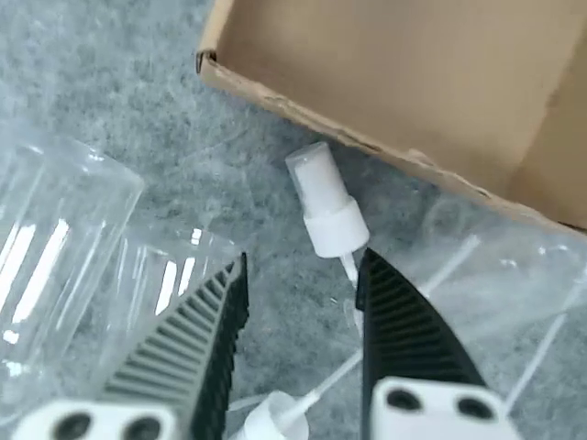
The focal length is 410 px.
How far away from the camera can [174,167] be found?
177mm

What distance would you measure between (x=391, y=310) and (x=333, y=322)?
98 millimetres

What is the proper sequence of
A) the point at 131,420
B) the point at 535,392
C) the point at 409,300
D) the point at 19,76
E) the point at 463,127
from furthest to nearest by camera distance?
the point at 535,392
the point at 463,127
the point at 19,76
the point at 409,300
the point at 131,420

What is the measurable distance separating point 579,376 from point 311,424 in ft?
0.51

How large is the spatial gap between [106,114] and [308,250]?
10.4cm

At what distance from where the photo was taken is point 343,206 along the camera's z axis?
6.27 inches

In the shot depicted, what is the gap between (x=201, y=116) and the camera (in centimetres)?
17.6

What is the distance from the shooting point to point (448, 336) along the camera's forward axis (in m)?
0.10

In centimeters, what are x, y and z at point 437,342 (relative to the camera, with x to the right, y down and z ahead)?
(3.3, 2.7, 9.4)

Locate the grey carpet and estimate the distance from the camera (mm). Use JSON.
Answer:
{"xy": [110, 101], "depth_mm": 169}

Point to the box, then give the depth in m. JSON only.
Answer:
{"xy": [385, 82], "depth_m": 0.185}

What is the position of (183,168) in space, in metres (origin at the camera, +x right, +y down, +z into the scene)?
(-0.046, -0.023, 0.178)

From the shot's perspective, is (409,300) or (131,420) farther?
(409,300)

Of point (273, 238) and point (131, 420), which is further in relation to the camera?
point (273, 238)

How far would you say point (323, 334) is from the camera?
0.20 meters

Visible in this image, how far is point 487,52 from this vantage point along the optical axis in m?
0.19

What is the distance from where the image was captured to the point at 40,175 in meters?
0.17

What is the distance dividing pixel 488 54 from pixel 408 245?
0.10m

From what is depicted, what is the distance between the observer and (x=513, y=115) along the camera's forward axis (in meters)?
0.20
